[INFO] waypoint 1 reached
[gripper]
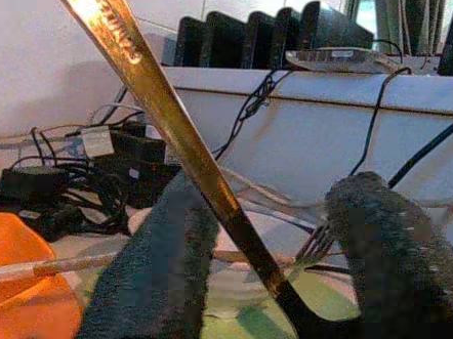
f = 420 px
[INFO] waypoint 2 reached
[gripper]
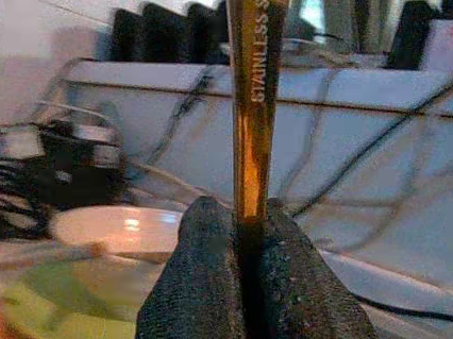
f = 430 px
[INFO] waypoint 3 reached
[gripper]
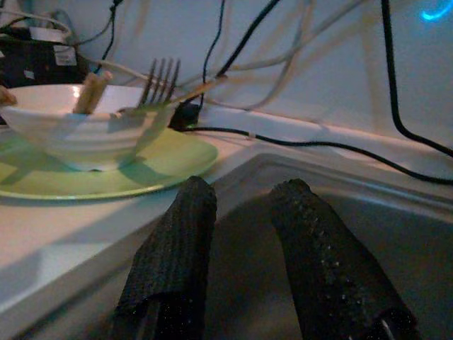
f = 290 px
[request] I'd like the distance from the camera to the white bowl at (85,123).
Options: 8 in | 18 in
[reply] 8 in
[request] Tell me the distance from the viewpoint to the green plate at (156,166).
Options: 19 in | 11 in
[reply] 11 in
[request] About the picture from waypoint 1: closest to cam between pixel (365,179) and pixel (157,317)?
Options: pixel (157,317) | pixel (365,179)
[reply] pixel (157,317)
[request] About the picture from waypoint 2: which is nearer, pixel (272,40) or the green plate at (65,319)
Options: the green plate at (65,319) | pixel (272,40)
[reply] pixel (272,40)
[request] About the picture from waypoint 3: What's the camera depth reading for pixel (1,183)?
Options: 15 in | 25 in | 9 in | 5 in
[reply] 9 in
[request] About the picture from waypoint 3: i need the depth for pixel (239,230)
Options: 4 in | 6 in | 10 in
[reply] 10 in
